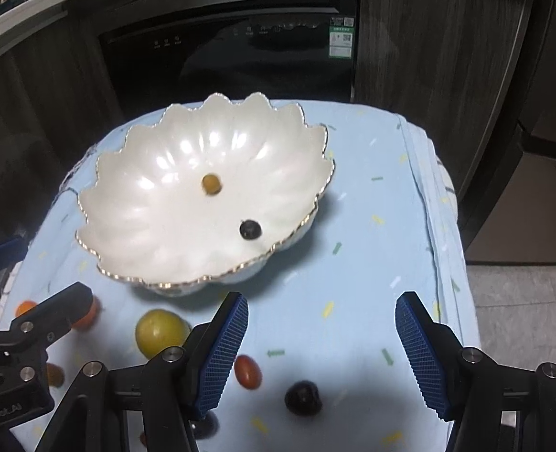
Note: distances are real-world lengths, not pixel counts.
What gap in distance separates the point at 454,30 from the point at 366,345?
1.736 feet

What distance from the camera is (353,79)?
0.51m

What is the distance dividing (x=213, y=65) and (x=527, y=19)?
63.2 centimetres

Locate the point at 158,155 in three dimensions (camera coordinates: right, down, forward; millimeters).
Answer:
(-161, -91, 364)

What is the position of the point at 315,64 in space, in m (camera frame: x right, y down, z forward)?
(0.063, -0.308, 0.502)

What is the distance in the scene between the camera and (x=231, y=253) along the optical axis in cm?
28.2

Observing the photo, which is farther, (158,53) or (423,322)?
(158,53)

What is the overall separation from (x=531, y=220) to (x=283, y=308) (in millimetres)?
685

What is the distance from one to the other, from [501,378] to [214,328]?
90 millimetres

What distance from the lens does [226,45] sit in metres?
0.50

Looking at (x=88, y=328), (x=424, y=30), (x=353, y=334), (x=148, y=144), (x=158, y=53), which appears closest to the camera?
(x=353, y=334)

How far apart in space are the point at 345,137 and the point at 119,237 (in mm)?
312

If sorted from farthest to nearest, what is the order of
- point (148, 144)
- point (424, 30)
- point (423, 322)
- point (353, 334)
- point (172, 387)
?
1. point (424, 30)
2. point (148, 144)
3. point (353, 334)
4. point (423, 322)
5. point (172, 387)

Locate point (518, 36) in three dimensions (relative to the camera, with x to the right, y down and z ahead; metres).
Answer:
(0.431, -0.359, 0.322)

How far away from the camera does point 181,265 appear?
278mm

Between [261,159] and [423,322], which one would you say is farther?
[261,159]

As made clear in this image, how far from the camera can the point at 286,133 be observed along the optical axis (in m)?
0.34

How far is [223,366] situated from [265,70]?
56.7cm

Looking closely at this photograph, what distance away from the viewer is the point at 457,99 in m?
0.48

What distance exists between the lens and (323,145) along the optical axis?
0.29 meters

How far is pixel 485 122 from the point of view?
495 mm

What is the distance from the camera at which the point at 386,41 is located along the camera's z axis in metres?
0.43

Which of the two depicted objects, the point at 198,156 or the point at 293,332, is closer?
the point at 293,332
